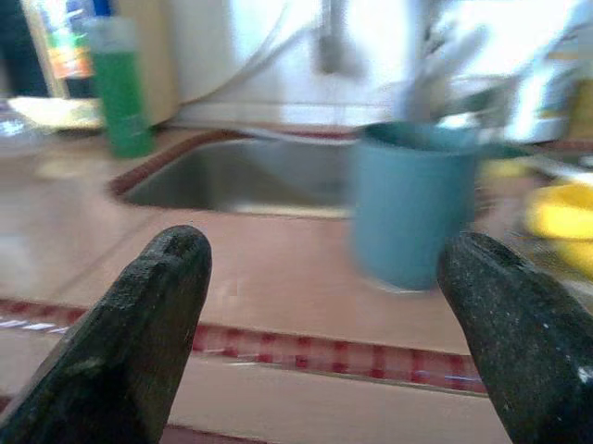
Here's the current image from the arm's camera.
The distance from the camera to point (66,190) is 40.4cm.
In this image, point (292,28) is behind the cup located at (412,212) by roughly 43.0cm.
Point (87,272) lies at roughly 26.3cm from the camera.
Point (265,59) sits 65.9cm from the camera.
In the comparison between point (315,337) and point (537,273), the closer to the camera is point (537,273).
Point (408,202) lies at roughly 19.9cm from the camera.
